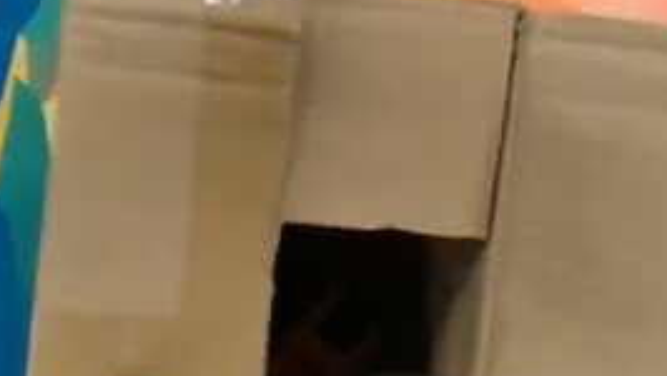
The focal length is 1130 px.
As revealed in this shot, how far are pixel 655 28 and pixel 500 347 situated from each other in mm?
81

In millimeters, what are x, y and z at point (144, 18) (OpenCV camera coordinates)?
(-40, -36, 237)

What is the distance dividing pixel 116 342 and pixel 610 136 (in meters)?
0.121

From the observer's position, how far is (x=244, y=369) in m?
0.235

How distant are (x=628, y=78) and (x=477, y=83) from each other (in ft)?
0.110

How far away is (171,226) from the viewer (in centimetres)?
23.2

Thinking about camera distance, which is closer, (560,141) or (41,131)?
(560,141)

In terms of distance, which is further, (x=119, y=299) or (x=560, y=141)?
(x=560, y=141)

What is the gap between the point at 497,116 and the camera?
0.269 meters

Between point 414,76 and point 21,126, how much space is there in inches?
7.45

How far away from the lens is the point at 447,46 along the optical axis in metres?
0.265

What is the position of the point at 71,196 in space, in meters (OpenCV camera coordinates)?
(-0.056, 0.002, 0.239)

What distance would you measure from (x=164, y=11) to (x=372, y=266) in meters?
0.179

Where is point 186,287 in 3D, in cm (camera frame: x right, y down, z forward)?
(-3.0, 2.0, 23.0)

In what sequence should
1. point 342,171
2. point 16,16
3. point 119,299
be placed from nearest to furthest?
1. point 119,299
2. point 342,171
3. point 16,16

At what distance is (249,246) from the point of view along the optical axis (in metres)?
0.232

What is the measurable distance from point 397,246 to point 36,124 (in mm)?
136

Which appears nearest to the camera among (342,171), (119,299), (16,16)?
(119,299)

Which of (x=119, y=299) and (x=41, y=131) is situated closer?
(x=119, y=299)

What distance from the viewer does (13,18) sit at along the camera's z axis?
39.4cm

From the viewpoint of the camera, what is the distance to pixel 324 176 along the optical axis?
267mm

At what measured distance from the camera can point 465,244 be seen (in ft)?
0.896

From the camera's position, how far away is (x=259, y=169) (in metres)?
0.241
